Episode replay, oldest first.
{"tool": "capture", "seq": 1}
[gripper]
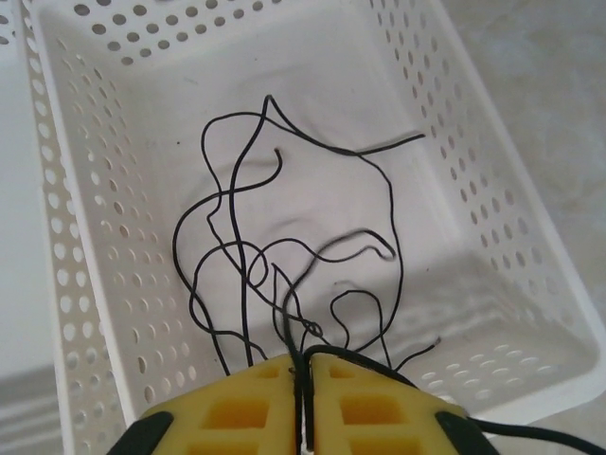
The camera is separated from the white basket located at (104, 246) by 7.5in.
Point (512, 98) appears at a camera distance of 10.1in.
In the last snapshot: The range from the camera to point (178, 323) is 9.3in.
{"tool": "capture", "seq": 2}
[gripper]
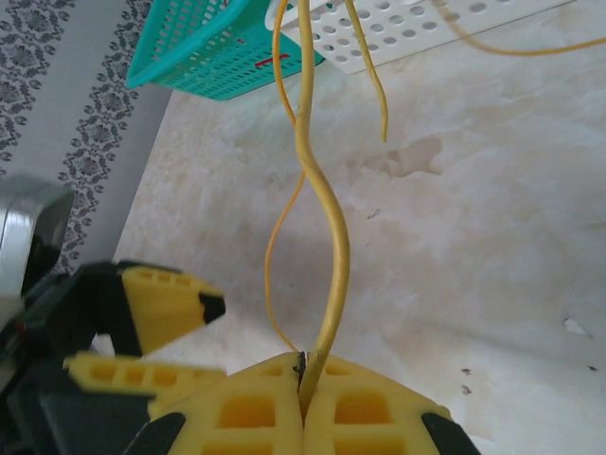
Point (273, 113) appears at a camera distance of 14.9in.
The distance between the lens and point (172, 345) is 15.2in.
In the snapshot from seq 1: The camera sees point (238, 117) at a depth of 10.7in.
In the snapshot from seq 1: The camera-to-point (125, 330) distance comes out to 7.2in.
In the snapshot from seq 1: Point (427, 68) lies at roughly 8.4in from the camera.
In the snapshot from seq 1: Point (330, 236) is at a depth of 9.9in.
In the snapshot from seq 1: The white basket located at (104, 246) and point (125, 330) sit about 1.7in from each other.
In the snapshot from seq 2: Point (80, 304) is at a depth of 7.9in.
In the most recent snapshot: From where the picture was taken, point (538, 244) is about 6.9in away.
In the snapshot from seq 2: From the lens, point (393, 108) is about 10.4in away.
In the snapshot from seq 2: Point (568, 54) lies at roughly 7.5in from the camera.
